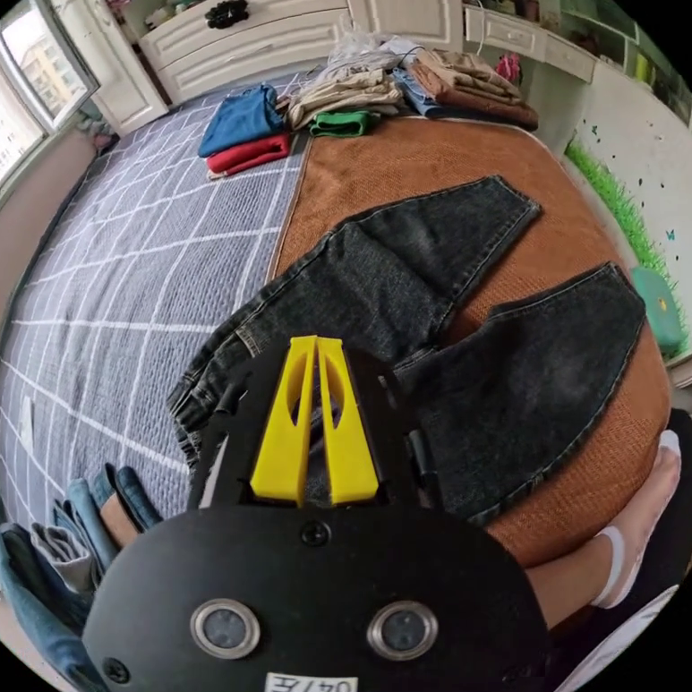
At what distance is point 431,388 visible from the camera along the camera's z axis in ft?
1.139

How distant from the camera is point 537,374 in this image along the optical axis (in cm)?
35.7

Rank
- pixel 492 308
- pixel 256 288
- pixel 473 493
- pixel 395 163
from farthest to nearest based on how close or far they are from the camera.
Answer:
pixel 395 163 > pixel 256 288 > pixel 492 308 > pixel 473 493

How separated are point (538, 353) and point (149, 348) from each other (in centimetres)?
79.0

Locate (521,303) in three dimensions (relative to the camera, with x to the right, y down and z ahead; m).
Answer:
(0.333, -0.077, 0.409)

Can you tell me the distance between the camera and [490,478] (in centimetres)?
30.4

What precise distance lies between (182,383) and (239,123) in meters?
0.890

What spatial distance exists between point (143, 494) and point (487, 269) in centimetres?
80.7

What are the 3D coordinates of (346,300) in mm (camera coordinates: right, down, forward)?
(1, -81, 443)

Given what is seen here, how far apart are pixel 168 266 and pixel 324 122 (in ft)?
2.222

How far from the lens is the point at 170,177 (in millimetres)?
765

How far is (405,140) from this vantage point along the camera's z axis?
0.640m

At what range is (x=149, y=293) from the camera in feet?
1.730

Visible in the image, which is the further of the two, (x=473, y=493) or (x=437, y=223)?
(x=437, y=223)

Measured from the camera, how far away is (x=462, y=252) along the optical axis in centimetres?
45.8

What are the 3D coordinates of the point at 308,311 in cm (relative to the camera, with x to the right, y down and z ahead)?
(-6.7, -6.3, 44.3)

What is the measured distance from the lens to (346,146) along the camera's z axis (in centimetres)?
64.8

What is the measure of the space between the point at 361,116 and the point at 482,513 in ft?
3.383

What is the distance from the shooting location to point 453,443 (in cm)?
33.5

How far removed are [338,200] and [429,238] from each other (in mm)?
248

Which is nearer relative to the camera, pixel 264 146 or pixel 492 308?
pixel 492 308

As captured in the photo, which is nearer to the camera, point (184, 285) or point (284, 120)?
point (184, 285)

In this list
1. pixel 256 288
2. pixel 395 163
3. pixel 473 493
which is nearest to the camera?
pixel 473 493
